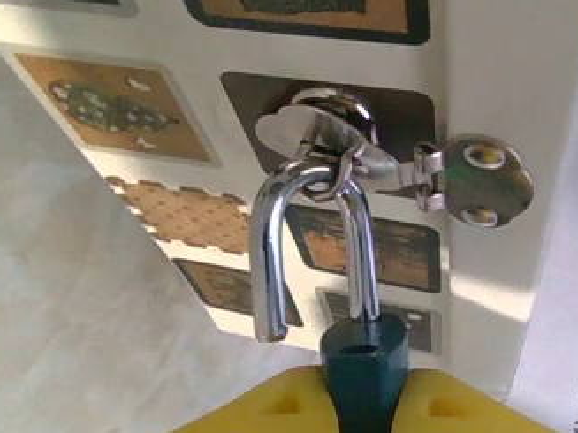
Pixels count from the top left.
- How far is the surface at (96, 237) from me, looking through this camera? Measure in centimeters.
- 16.6 centimeters
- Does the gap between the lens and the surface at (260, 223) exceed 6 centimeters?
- yes
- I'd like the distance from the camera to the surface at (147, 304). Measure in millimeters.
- 197 millimeters
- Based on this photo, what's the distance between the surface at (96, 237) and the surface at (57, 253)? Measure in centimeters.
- 1.3 centimeters
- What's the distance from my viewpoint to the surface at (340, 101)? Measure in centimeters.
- 7.5 centimeters
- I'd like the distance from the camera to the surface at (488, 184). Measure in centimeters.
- 7.9 centimeters
